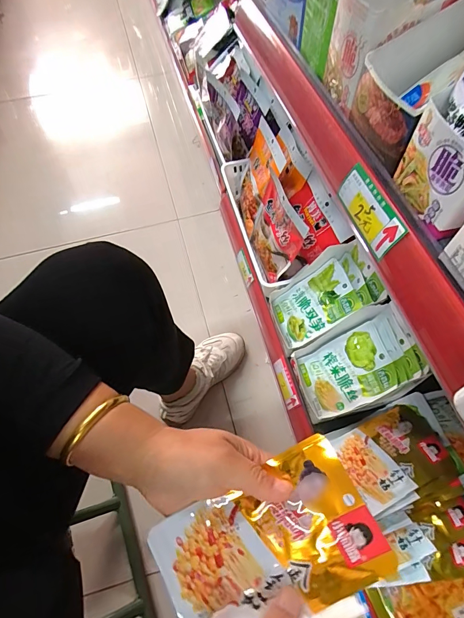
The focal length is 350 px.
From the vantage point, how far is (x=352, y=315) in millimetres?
545

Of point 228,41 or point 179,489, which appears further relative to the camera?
point 228,41

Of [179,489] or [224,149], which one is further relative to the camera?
[224,149]

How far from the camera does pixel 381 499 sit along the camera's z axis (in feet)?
1.51

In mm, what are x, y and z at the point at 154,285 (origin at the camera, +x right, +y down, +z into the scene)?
(-95, -29, 435)

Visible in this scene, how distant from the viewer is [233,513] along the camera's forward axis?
0.887 ft

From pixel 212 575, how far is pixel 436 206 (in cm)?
31.5

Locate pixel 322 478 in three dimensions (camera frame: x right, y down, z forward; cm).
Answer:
(6.7, 12.6, 26.2)

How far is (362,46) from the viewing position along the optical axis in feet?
0.99

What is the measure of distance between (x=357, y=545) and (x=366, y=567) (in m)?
0.01

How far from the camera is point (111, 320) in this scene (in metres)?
0.45

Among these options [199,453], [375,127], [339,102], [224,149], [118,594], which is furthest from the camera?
[224,149]

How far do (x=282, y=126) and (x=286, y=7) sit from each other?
306mm

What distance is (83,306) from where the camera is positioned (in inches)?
16.62

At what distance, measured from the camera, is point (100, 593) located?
0.61 meters

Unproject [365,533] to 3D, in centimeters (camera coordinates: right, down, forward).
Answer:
(9.4, 15.8, 24.8)

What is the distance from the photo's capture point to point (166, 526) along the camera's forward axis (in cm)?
27.6

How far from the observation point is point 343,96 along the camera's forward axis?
346 mm

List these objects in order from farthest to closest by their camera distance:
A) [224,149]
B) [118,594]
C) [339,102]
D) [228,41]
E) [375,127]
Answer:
[228,41] > [224,149] > [118,594] > [339,102] > [375,127]

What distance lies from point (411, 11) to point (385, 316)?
355mm

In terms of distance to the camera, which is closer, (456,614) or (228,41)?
(456,614)

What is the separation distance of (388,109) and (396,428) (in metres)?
0.42

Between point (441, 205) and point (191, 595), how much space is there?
33.7 centimetres
